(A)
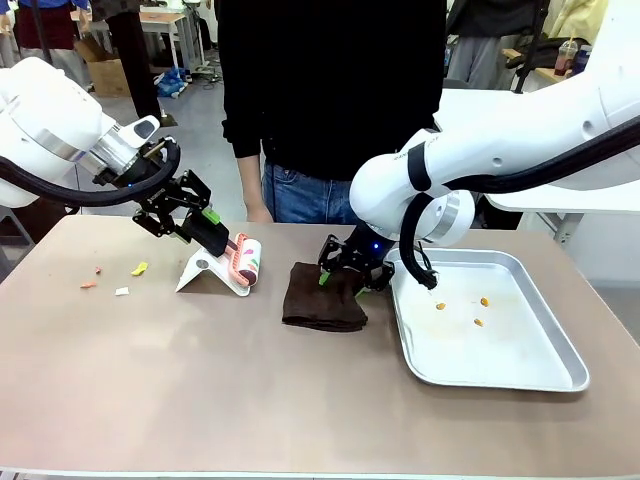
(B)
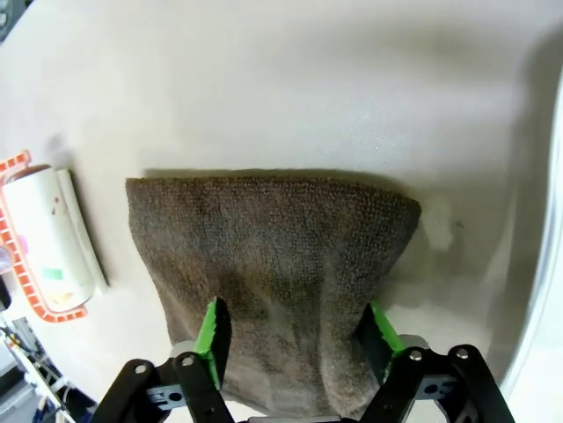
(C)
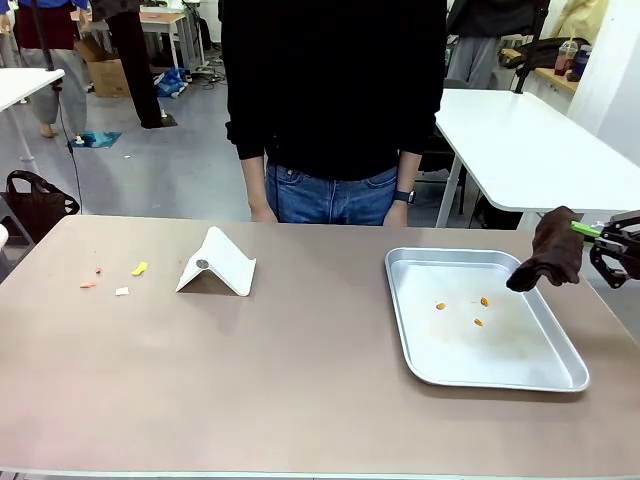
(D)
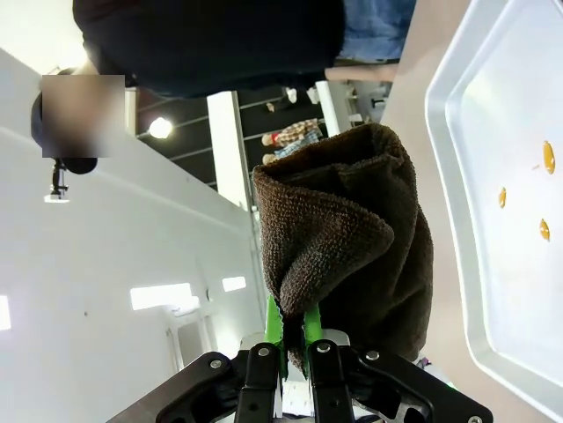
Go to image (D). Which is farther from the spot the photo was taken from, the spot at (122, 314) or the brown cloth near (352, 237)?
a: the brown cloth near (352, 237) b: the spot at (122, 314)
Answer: b
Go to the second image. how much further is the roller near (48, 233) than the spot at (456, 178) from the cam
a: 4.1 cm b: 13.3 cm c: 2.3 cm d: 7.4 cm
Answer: d
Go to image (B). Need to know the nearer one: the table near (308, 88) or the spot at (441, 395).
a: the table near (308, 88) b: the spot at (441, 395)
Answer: b
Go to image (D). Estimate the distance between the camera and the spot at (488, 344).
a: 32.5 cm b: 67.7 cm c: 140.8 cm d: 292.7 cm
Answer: a
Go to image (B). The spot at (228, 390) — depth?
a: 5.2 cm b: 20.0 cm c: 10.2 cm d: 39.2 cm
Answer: b
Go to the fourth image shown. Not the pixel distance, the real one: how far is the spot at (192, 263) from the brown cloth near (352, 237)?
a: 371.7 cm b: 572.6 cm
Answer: a
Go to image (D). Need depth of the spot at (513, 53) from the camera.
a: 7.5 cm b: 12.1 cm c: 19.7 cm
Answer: c
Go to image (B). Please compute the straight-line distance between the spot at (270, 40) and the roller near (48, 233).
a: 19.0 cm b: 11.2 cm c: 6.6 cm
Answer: a
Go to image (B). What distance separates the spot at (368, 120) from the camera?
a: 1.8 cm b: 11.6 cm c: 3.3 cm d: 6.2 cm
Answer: b
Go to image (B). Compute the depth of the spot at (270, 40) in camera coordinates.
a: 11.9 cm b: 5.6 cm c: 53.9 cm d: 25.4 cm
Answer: a
